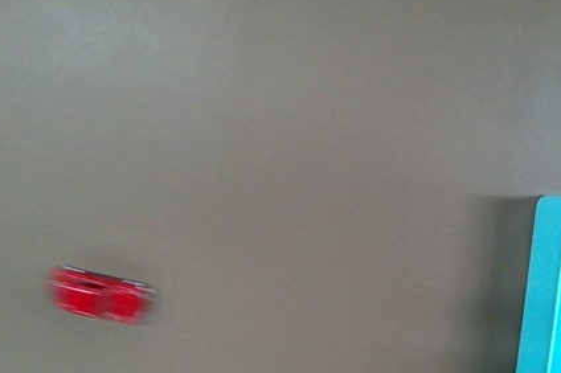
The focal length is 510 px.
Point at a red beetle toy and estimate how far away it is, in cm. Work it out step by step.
Location: (84, 292)
Endpoints: (51, 285), (150, 307)
Span in pixels = √((150 − 51)² + (307 − 285)²) = 101 px
Actual span ≈ 11.6 cm
Depth = focal length × actual span ÷ span in pixels = 510 × 11.6 ÷ 101 = 58.6 cm
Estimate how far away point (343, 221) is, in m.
0.575
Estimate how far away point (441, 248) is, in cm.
58.5
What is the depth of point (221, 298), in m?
0.590
